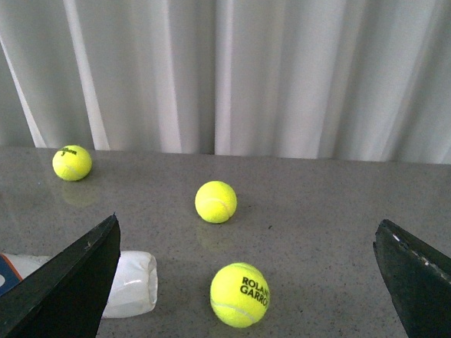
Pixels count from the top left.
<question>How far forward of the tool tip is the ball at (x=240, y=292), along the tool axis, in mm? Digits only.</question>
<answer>134</answer>
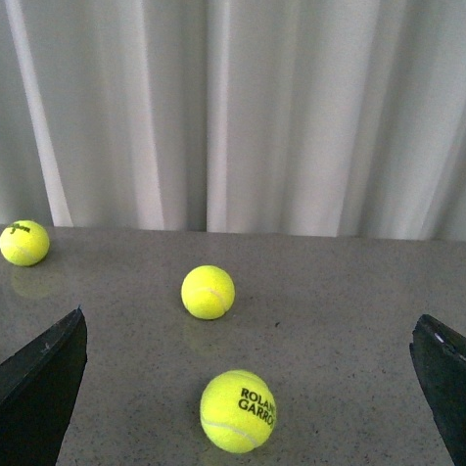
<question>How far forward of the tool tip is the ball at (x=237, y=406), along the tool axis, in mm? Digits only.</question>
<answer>135</answer>
